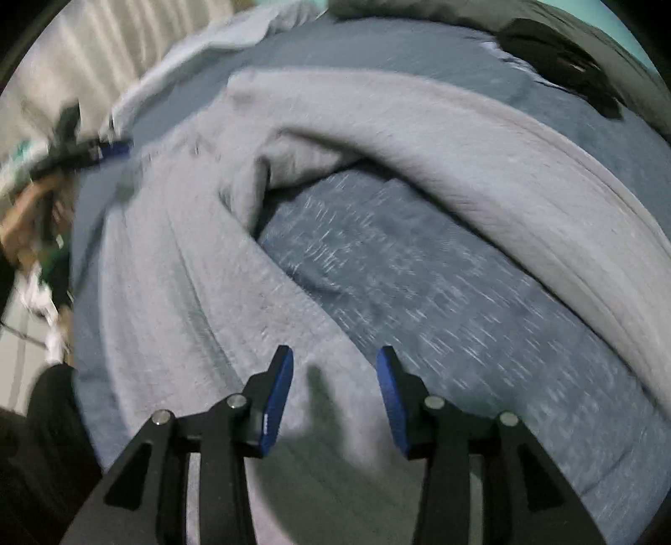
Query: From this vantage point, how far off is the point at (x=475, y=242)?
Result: around 149 millimetres
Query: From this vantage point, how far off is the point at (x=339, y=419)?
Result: around 123 millimetres
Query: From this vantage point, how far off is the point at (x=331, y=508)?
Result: around 100 millimetres
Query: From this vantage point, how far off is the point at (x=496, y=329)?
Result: around 127 millimetres
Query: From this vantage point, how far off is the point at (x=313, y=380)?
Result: around 135 millimetres
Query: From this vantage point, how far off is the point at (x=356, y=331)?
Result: around 148 millimetres
